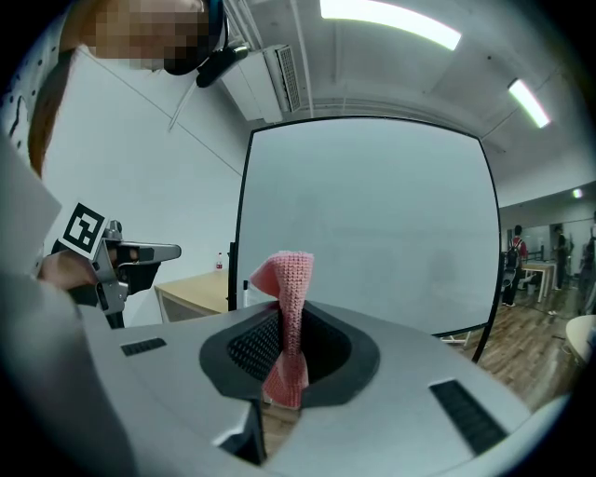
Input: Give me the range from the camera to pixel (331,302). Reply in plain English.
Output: Its depth is about 46 cm.
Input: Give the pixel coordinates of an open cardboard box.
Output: I can't tell, because I don't see any open cardboard box.
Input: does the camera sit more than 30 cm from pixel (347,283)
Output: yes
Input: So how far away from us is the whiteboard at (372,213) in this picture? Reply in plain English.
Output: I'd estimate 45 cm.
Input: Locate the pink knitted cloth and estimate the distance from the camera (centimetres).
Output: (290,279), 9 cm
